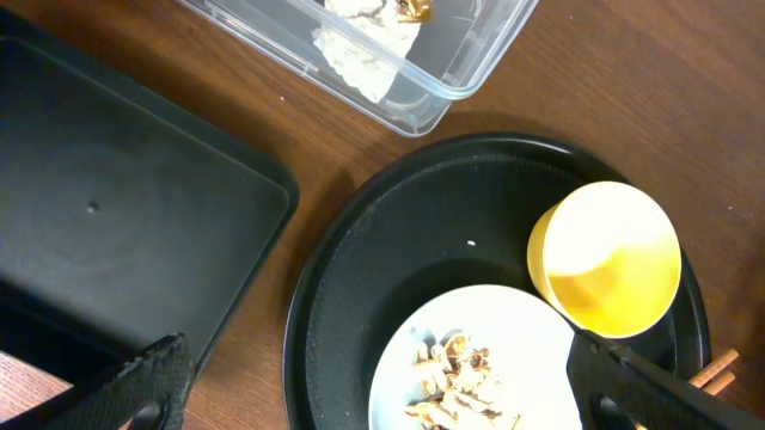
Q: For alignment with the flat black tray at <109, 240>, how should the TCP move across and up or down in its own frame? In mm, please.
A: 204 mm left, then 70 mm down
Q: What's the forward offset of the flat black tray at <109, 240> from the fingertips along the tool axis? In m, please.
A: 0.178 m
